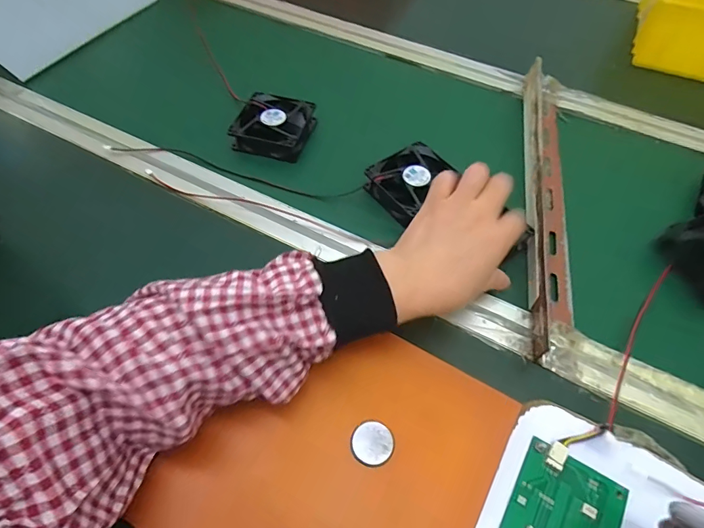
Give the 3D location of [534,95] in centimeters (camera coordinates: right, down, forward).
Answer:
(21.4, -19.7, 49.9)

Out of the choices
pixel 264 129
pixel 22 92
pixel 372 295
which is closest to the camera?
pixel 372 295

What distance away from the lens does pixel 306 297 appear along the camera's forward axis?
0.270 m

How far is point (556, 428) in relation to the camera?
303mm

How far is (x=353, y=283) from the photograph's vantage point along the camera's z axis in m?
0.321

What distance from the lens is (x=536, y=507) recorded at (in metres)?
0.278

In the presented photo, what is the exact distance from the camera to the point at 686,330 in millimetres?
381

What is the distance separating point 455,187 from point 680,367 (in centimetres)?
25.7

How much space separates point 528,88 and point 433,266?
1.178 ft

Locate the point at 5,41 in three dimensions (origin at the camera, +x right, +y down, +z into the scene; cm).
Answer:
(-57.3, -36.8, 70.6)

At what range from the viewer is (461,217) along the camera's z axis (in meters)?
0.317

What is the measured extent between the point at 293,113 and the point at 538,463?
419mm

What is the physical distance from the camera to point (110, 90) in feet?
2.248

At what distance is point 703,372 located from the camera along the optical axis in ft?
1.191

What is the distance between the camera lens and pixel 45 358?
209 millimetres

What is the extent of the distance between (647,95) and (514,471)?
25.24 inches

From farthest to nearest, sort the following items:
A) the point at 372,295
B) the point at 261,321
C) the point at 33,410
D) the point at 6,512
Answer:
the point at 372,295
the point at 261,321
the point at 33,410
the point at 6,512

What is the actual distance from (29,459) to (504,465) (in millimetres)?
273

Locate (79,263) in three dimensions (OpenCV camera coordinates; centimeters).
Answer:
(-49.0, -0.1, 76.9)

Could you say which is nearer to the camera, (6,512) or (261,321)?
(6,512)

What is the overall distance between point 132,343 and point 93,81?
595 mm

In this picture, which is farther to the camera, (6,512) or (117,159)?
(117,159)

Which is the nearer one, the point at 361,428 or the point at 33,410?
the point at 33,410
